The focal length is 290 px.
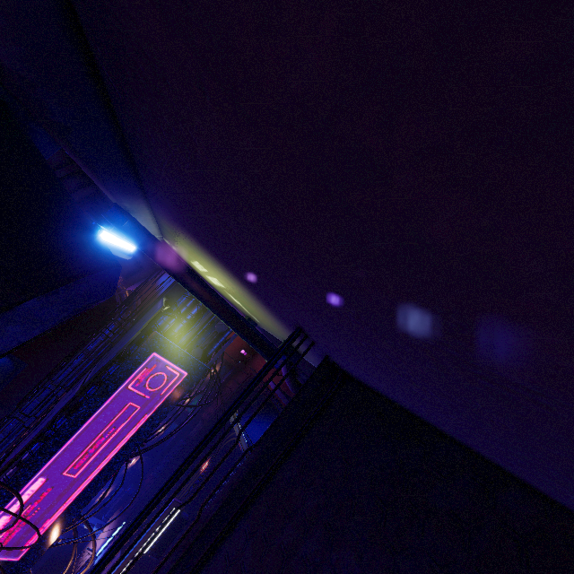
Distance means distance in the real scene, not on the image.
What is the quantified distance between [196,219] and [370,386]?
10.6 feet

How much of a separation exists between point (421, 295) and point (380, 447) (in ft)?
10.1

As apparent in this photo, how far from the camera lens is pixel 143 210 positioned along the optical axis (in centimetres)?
609

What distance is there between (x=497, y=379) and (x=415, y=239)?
2.87 feet

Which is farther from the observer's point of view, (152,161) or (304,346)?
(304,346)

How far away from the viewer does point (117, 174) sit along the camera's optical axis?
12.2ft

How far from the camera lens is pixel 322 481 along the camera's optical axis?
376cm

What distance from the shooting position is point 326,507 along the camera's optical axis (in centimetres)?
347

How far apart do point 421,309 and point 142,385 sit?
58.3ft

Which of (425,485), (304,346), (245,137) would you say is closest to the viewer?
(245,137)

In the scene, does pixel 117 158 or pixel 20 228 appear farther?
pixel 117 158

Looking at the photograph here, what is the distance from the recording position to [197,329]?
17.6 meters

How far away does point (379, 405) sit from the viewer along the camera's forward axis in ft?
13.0

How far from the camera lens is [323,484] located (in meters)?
3.71

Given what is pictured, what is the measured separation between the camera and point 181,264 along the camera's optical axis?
629 cm

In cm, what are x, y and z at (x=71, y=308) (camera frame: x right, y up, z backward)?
(-183, -18, -244)

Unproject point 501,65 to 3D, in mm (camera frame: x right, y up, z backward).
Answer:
(350, 360, -467)

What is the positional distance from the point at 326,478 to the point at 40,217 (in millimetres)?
4210

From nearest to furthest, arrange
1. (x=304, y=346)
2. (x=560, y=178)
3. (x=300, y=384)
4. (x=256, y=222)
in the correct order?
(x=560, y=178) → (x=256, y=222) → (x=304, y=346) → (x=300, y=384)

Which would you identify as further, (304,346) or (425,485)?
(304,346)

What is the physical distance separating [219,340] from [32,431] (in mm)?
9537

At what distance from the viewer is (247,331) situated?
6.98 metres

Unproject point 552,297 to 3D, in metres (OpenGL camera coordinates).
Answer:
(0.69, -0.03, -0.75)
